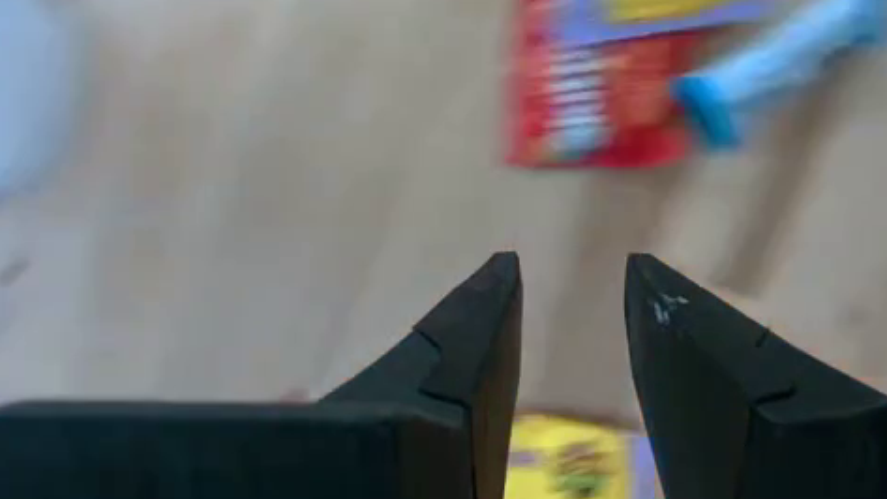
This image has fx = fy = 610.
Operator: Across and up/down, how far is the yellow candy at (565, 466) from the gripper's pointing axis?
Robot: right 0.6 centimeters / down 13.6 centimeters
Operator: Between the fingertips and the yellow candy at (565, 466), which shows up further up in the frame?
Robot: the fingertips
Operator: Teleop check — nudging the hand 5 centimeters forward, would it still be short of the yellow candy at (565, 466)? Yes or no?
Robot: yes
